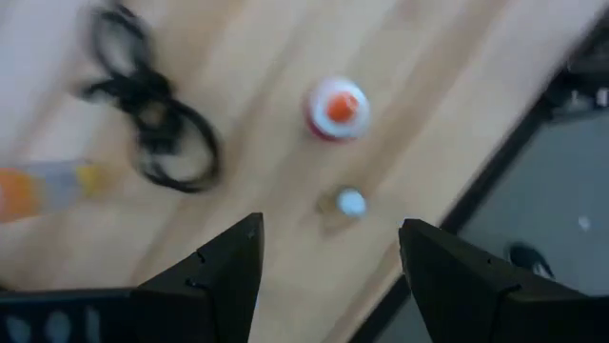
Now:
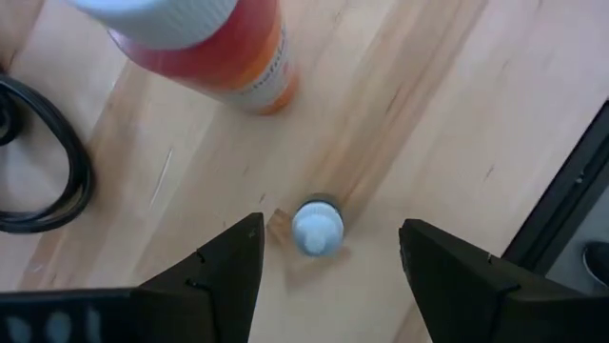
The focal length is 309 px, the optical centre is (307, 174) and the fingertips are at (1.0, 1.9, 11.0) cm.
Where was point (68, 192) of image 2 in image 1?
[206, 176]
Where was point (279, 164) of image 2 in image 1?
[328, 168]
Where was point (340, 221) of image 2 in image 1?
[363, 200]
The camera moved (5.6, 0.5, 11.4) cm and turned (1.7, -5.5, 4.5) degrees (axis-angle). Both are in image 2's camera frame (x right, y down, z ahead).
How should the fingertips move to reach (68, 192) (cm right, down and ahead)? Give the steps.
Match in image 1: (206, 176)
Lens distortion: small
Without the rotation = (206, 176) rotated by (-1.7, 5.5, -4.5) degrees = (239, 192)
Disparity in x = 239 - 68 = 171 px
Pixels from centre = 239 - 307 = -68 px
Depth = (focal length * move right - pixels from centre * move ahead) / disparity = (309 * 5.6 - (-68) * 11.4) / 171 = (1730.4 - (-775.2)) / 171 = 2505.6 / 171 = 14.7 cm
Right of the camera ≈ -11.6 cm
Down from the camera ≈ 0.9 cm
Offset = (right, down, depth) - fingertips = (-11.6, 0.9, 14.7) - (1.0, 1.9, 11.0) = (-12.6, -1.0, 3.7) cm
Between the fingers? no
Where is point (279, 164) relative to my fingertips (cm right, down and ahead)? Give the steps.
Match in image 1: (328, 168)
Lens distortion: small
Without the rotation = (328, 168) rotated by (-1.7, 5.5, -4.5) degrees = (358, 174)
Disparity in x = 358 - 279 = 79 px
Pixels from centre = 358 - 307 = 51 px
Depth = (focal length * move right - pixels from centre * move ahead) / disparity = (309 * 5.6 - 51 * 11.4) / 79 = (1730.4 - 581.4) / 79 = 1149 / 79 = 14.5 cm
Right of the camera = (x - centre x) * depth / focal length = (279 - 307) * 14.5 / 309 = -1.3 cm
Down from the camera = (y - centre y) * depth / focal length = (164 - 174) * 14.5 / 309 = -0.5 cm
Offset = (right, down, depth) - fingertips = (-1.3, -0.5, 14.5) - (1.0, 1.9, 11.0) = (-2.3, -2.4, 3.5) cm
Between the fingers? no
